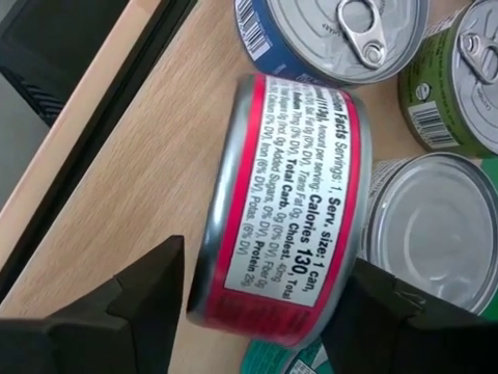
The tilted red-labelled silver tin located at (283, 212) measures 3.2 centimeters across.
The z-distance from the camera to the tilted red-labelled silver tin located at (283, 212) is 7.1 centimeters.
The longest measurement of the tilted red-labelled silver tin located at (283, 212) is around 6.5 centimeters.
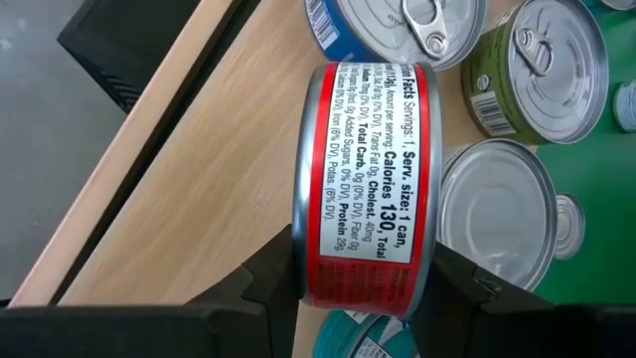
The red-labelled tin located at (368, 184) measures 3.2 centimeters across.
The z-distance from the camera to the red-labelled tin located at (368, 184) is 7.2 centimeters.
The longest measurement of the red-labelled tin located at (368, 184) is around 6.5 centimeters.
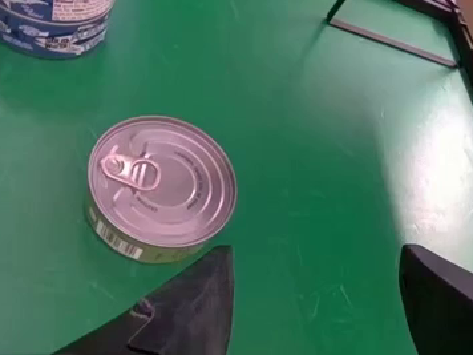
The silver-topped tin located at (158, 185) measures 8.5 centimeters across.
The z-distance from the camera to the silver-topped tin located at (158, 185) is 24.7 centimeters.
